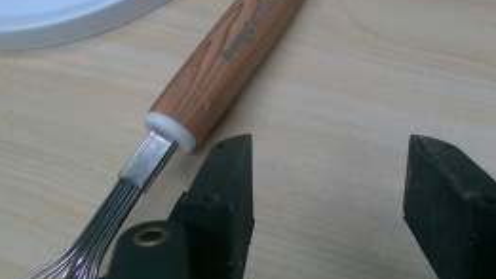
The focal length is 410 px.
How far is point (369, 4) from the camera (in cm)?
19.0
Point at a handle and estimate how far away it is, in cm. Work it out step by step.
Pixel: (206, 84)
Endpoints: (218, 23), (263, 58)
Span in pixels = √((263 − 218)² + (58 − 23)²) = 57 px
Actual span ≈ 2.2 cm
Distance = focal length × actual span / span in pixels = 410 × 2.2 / 57 = 15.8 cm
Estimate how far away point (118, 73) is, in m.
0.188
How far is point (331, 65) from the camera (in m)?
0.176
